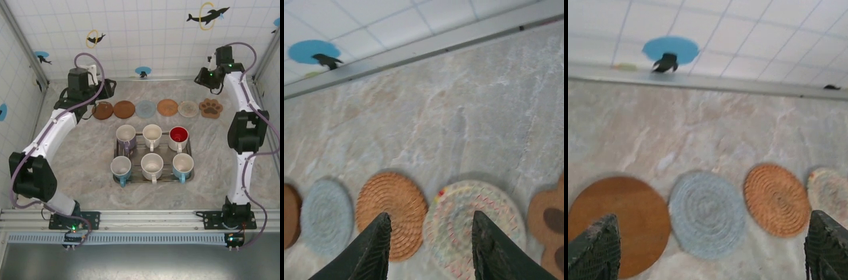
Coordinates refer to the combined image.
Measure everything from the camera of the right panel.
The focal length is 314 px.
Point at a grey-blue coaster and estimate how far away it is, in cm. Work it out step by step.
Location: (709, 211)
Edge pixels: (699, 169), (716, 258)
Size in pixels = sqrt((716 - 699)^2 + (258 - 169)^2) = 91 px
Physical size: about 11.1 cm
Distance = focal length * physical size / size in pixels = 314 * 11.1 / 91 = 38.3 cm
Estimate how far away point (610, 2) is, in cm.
39.2
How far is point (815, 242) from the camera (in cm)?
8.7
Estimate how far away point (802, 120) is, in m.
0.568
